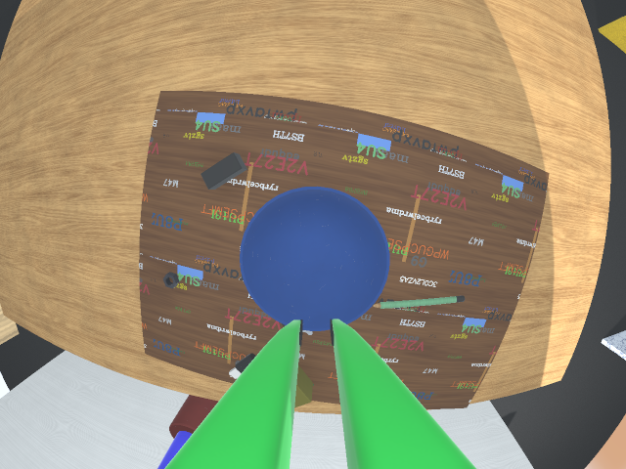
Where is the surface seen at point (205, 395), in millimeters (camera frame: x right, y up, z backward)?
(-180, -270, -383)

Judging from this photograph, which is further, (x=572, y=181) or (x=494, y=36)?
(x=572, y=181)

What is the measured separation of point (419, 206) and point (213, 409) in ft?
1.023

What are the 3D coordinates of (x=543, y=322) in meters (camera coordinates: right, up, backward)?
(0.392, -0.150, -0.334)

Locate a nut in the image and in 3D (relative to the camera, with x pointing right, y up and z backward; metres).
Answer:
(168,281), at (-0.201, -0.066, -0.343)

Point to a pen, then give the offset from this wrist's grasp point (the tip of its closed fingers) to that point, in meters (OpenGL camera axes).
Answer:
[419,302], offset (0.134, -0.043, -0.197)

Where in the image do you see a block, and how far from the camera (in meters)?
(223, 171), 0.294 meters

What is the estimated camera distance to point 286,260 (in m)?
0.329

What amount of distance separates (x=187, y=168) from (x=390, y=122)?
0.848 ft

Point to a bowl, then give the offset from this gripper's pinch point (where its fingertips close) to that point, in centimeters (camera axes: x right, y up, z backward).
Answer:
(314, 257), offset (0.0, 1.7, -19.7)

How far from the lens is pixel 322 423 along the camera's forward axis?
1.965 feet

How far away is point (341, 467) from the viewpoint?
1.495 feet

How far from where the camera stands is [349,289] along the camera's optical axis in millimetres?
317

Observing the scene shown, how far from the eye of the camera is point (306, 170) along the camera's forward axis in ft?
1.030

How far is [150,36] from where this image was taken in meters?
0.286

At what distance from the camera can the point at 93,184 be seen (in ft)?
1.081

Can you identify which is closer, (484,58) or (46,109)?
(484,58)

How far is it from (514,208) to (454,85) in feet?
0.606

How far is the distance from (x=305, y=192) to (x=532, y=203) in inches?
12.69

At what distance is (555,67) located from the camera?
0.855ft

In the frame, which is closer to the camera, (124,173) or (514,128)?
(514,128)

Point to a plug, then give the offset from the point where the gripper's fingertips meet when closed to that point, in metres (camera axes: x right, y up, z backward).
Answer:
(242, 365), offset (-0.102, -0.142, -0.219)
